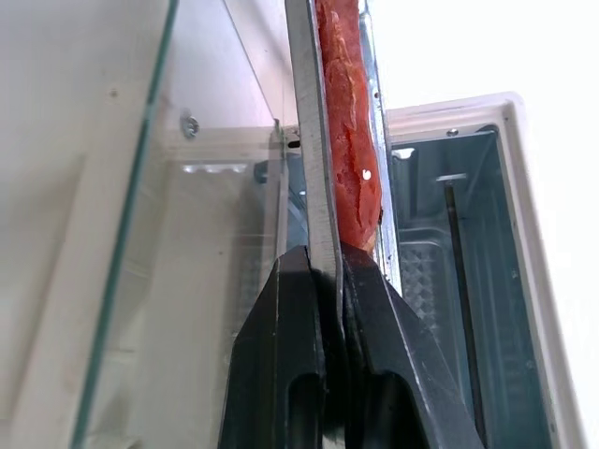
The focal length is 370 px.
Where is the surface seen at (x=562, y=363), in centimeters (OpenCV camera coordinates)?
(14.6, 7.6, 19.9)

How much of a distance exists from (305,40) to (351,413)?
0.247ft

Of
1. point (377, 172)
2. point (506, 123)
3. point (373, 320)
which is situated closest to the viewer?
point (373, 320)

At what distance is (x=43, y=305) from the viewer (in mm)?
154

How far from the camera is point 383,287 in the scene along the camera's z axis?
0.224 feet

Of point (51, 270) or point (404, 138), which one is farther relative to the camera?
point (404, 138)

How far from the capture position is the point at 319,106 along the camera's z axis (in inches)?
3.04

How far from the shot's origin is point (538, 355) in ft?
0.692

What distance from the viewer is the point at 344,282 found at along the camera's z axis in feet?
0.232

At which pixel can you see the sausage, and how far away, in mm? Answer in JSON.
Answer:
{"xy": [351, 140], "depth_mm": 89}

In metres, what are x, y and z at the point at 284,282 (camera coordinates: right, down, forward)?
(-0.002, 0.012, 0.074)

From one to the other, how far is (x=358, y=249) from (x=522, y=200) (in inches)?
8.01

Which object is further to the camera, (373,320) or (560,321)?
(560,321)

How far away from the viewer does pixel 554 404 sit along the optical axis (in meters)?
0.198

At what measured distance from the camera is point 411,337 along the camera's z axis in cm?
6.1

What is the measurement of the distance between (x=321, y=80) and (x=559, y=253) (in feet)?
0.712

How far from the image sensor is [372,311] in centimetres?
6.3

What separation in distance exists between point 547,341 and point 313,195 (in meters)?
0.203
